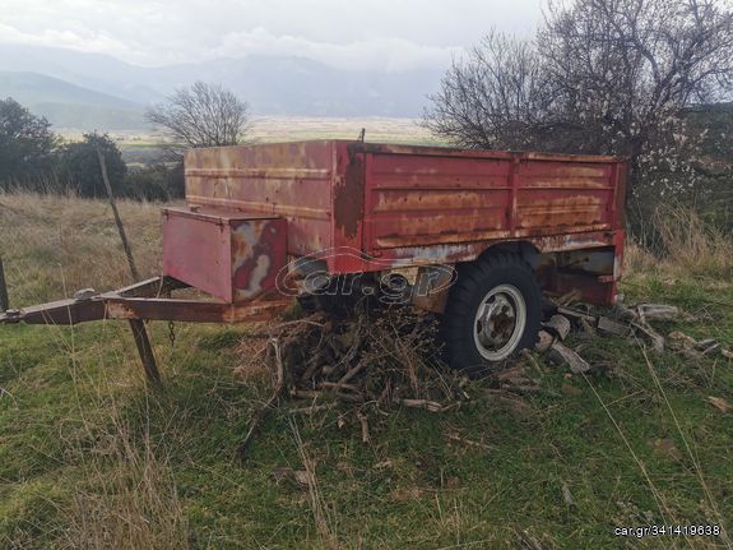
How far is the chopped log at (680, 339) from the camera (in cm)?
476.6
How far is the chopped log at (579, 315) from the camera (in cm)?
488.7
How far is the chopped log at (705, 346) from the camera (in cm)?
460.2
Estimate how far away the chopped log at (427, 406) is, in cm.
334.2
